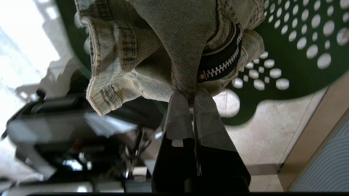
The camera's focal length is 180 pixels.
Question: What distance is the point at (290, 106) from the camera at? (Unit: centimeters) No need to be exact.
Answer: 74 centimeters from the camera.

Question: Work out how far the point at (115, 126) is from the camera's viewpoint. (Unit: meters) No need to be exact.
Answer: Roughly 0.43 meters from the viewpoint.

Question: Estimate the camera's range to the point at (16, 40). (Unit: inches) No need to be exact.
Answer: That's 22 inches.

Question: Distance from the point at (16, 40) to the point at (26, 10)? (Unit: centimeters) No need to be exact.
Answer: Roughly 12 centimeters in a straight line.

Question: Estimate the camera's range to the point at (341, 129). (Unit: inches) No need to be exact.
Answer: It's roughly 24 inches from the lens.

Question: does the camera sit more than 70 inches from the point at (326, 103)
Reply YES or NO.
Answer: NO

